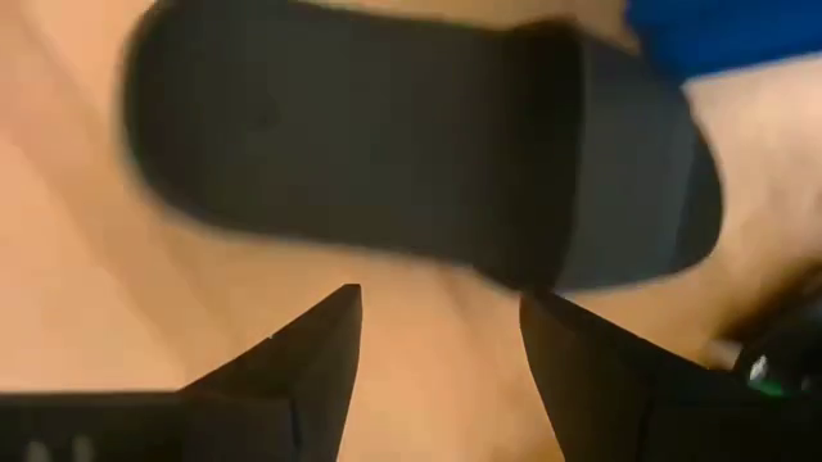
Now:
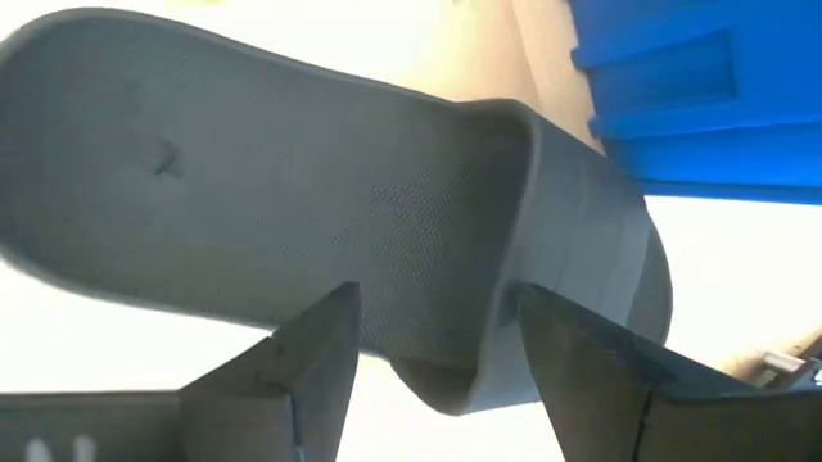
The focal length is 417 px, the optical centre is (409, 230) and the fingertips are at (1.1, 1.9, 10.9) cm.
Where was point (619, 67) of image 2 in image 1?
out of view
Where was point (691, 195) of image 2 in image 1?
[732, 69]
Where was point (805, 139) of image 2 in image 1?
out of view
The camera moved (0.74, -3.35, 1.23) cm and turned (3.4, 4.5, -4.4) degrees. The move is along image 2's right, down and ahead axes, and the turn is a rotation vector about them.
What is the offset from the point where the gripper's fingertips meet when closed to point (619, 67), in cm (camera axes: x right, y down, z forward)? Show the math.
Same point in image 1: out of view, so can't triangulate
Estimated depth ≈ 16.6 cm
Right of the camera ≈ 8.5 cm
Down from the camera ≈ -6.6 cm
From the fingertips = (right, down, depth) - fingertips = (8.5, -6.6, 16.6) - (1.1, 1.9, 10.9) = (7.4, -8.5, 5.7) cm
If I closed now, would that point be between the fingertips? no
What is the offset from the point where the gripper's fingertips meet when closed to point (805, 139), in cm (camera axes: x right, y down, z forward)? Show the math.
Same point in image 1: out of view, so can't triangulate
Estimated depth ≈ 12.1 cm
Right of the camera ≈ 11.7 cm
Down from the camera ≈ -2.7 cm
From the fingertips = (right, down, depth) - fingertips = (11.7, -2.7, 12.1) - (1.1, 1.9, 10.9) = (10.6, -4.6, 1.2) cm
If I closed now, would that point be between the fingertips? no
